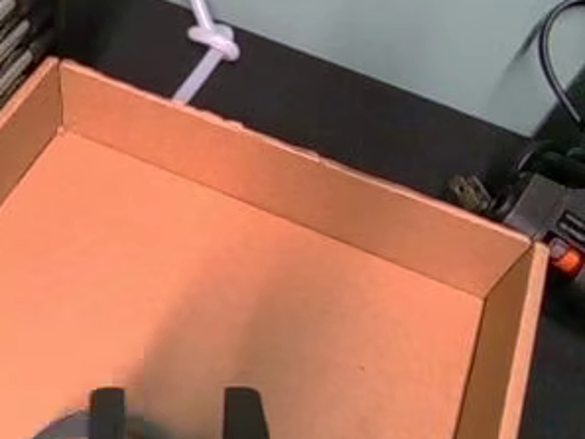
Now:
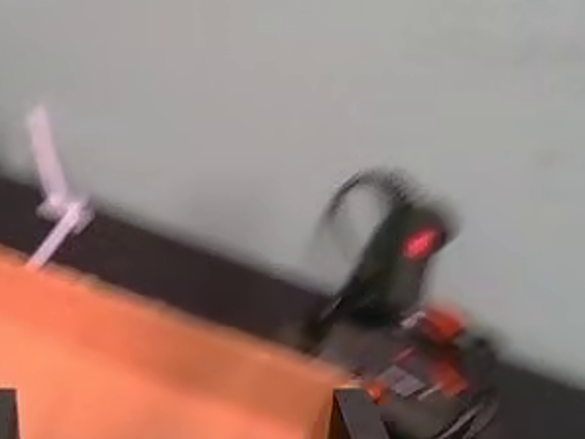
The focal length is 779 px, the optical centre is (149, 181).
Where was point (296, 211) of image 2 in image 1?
[483, 43]
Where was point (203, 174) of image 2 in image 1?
out of view
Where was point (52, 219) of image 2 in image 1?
[196, 52]
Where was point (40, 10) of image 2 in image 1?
out of view
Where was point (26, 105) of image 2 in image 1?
out of view
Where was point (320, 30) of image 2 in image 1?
out of view
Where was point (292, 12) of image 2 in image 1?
out of view
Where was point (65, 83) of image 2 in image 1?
out of view
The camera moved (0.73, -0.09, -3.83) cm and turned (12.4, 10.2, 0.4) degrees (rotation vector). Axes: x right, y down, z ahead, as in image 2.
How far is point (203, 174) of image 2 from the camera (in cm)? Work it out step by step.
Same point in image 1: out of view, so can't triangulate
Estimated depth ~ 41.9 cm
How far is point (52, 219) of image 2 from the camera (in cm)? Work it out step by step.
Same point in image 1: (196, 52)
Lens distortion: small
Without the rotation = (196, 52) rotated by (-12.4, -10.2, -0.4) degrees = (56, 222)
Disparity in x = 56 - 52 = 4 px, too small to triangulate
Estimated depth ~ 42.8 cm
